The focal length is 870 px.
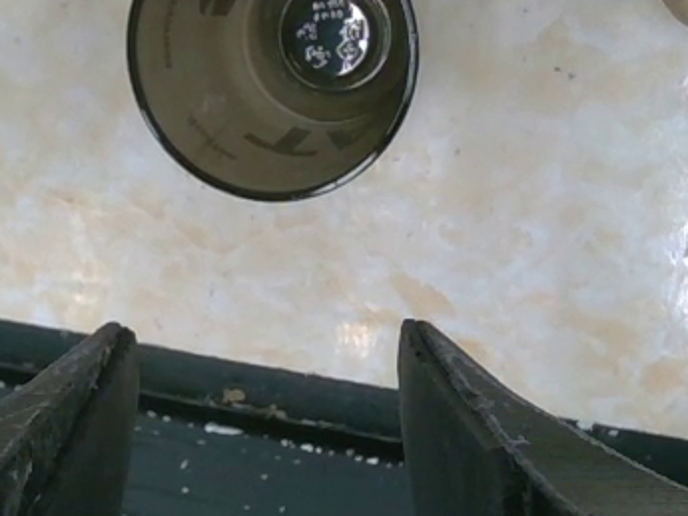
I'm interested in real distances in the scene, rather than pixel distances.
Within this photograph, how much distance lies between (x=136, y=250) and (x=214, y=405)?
8.2 cm

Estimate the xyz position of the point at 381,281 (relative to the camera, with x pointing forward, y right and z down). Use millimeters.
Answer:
(365, 15, 10)

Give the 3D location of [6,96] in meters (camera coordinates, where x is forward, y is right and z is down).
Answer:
(0.373, -0.151, -0.072)

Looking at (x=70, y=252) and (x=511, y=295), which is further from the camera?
(x=70, y=252)

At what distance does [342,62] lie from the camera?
336mm

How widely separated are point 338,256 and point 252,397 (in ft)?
0.273

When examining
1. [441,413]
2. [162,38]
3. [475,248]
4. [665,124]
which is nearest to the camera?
[441,413]

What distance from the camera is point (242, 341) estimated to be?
15.21 inches

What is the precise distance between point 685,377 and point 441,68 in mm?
155

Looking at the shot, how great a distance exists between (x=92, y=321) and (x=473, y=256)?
179mm

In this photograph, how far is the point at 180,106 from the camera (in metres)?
0.277

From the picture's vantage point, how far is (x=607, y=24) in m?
0.316

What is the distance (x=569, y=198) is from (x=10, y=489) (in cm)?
28.7

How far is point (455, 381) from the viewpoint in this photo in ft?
0.374

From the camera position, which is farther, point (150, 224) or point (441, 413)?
point (150, 224)

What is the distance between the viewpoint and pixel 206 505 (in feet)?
1.359

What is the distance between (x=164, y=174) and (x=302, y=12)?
0.093 meters

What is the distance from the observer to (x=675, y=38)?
0.314m

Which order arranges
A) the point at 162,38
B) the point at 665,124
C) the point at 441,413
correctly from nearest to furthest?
1. the point at 441,413
2. the point at 162,38
3. the point at 665,124

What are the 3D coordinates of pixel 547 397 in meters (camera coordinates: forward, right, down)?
(0.366, 0.083, 0.057)

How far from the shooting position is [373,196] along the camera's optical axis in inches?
13.93

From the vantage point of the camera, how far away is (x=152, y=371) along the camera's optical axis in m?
0.404

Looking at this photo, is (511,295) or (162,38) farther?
(511,295)
